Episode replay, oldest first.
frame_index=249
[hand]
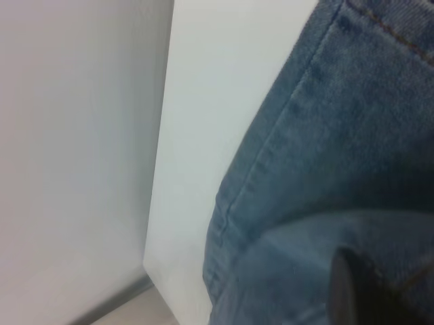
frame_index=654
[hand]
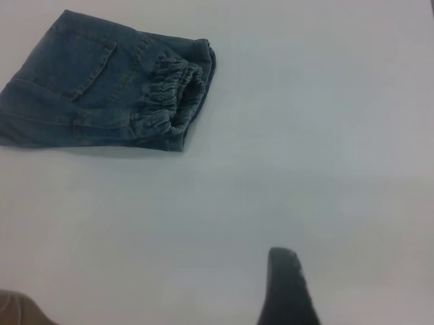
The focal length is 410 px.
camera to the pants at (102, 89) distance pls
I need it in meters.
0.550 m
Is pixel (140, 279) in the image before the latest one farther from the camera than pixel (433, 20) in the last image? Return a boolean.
true
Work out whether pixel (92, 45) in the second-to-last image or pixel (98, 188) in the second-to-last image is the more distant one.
pixel (98, 188) in the second-to-last image
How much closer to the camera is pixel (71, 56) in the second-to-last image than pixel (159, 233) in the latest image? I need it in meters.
0.160 m
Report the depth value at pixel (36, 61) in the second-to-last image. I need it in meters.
0.274 m
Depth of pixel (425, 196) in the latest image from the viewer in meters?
0.429 m
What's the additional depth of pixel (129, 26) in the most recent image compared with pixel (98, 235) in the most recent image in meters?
0.170 m
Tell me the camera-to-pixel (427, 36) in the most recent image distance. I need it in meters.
0.546 m
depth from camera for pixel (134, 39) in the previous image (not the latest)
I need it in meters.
0.309 m
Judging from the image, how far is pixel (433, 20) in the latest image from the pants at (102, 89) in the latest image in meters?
0.453 m
